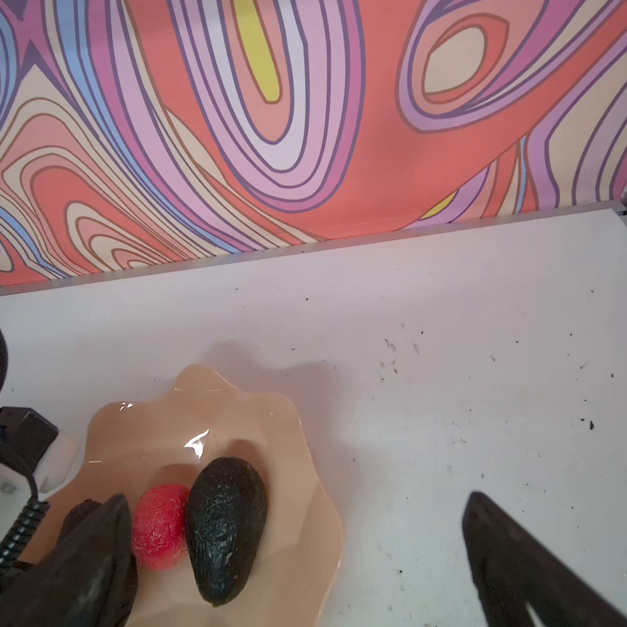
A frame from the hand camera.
Q: How wide must the gripper open to fit around the dark avocado at pixel column 225, row 503? No need to be exact. Tell me briefly.
A: About 6 cm across.
Q: Which of the dark avocado at pixel column 225, row 503 and the fruit bowl at pixel column 152, row 442 is at the front, depth-wise? Tell me briefly.
A: Closer: the dark avocado
